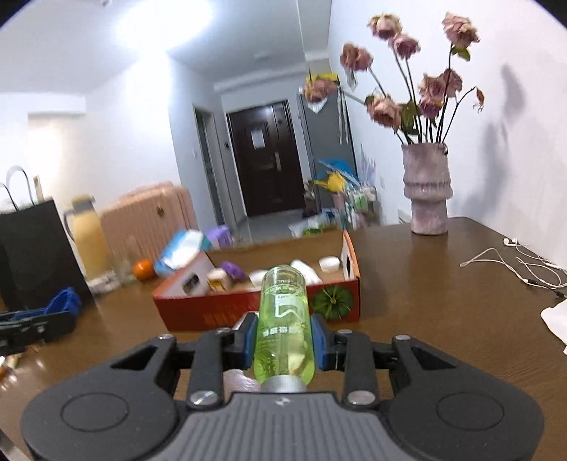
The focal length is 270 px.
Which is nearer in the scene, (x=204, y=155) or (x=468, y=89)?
(x=468, y=89)

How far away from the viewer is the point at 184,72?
123.98 inches

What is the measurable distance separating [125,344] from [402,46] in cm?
76.0

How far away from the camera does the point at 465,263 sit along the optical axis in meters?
0.440

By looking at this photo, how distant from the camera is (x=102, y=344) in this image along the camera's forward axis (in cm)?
38.6

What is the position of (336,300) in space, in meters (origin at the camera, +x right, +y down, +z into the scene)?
(0.071, 0.093, 0.348)

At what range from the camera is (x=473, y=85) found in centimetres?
51.9

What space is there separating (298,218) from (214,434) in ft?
14.617

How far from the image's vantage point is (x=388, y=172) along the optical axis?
174.2 centimetres

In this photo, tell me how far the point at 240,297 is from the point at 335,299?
0.132 metres

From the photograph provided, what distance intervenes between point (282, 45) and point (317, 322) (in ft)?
13.417

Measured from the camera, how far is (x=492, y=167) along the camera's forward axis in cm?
54.5

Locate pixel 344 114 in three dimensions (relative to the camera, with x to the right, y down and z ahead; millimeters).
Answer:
(710, -1385, 2901)

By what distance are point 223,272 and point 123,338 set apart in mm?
248

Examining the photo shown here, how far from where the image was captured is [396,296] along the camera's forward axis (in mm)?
397

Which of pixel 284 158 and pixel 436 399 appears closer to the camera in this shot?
pixel 436 399

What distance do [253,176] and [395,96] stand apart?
3924 mm

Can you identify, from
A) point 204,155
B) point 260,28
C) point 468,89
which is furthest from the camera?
point 204,155

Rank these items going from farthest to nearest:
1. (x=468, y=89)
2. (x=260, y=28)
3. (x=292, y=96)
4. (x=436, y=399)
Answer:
(x=292, y=96), (x=260, y=28), (x=468, y=89), (x=436, y=399)

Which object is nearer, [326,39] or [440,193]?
[440,193]

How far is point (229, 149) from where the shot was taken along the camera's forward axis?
15.725 ft

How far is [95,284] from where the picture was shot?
2.144 ft

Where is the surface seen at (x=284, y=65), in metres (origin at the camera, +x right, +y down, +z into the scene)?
(0.013, -2.872, 4.010)
